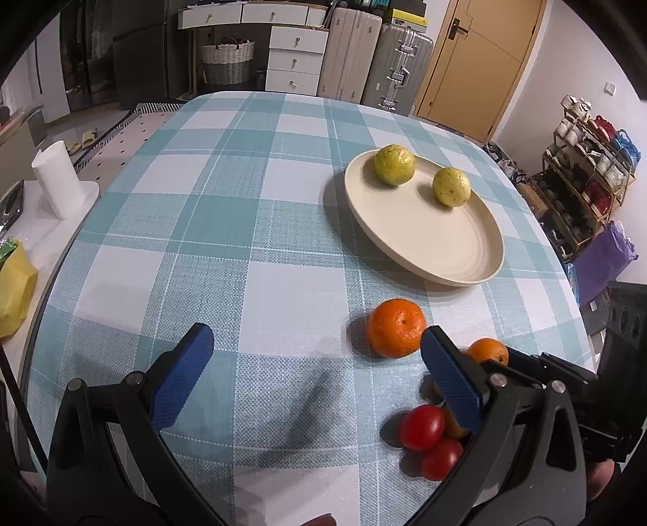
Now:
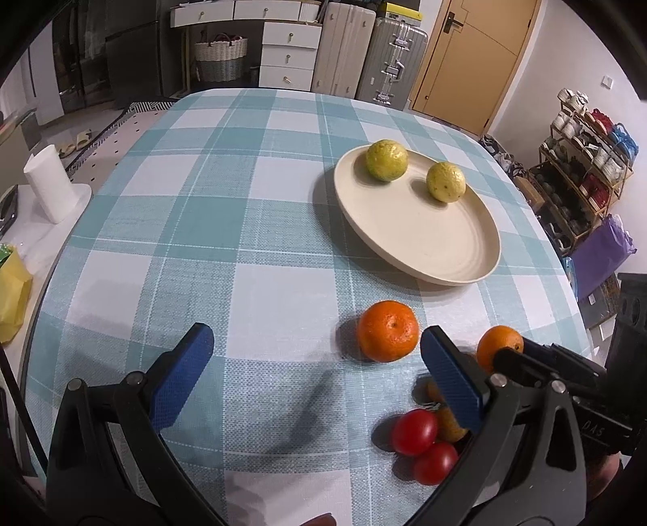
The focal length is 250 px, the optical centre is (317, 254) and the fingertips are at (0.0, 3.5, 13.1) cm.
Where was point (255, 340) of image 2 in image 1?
[266, 336]
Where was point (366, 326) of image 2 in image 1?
[376, 323]
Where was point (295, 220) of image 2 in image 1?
[306, 220]
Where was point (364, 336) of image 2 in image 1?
[373, 332]
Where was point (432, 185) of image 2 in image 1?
[438, 190]
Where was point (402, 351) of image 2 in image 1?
[411, 346]
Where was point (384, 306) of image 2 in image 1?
[394, 304]
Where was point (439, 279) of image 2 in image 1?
[445, 280]
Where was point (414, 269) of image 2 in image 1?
[422, 269]
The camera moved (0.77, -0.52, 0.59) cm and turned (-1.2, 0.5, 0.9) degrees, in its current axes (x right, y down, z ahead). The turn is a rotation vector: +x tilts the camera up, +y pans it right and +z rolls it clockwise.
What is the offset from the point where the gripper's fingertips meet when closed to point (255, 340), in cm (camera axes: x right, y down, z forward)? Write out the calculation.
Same point in image 1: (266, 336)
Lens distortion: too large to triangulate
Estimated depth: about 17.3 cm
Right of the camera: about -4.6 cm
Down from the camera: about 6.4 cm
Offset = (right, down, depth) - fingertips = (-4.6, 6.4, 17.3) - (0.0, 3.5, 13.1) = (-4.6, 2.9, 4.2) cm
Between the fingers? no
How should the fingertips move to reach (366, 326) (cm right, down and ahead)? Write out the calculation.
Same point in image 1: (376, 323)
Lens distortion: too large to triangulate
Estimated depth: about 16.5 cm
Right of the camera: about 3.4 cm
Down from the camera: about 5.0 cm
Offset = (right, down, depth) - fingertips = (3.4, 5.0, 16.5) - (0.0, 3.5, 13.1) = (3.4, 1.5, 3.4) cm
Between the fingers? no
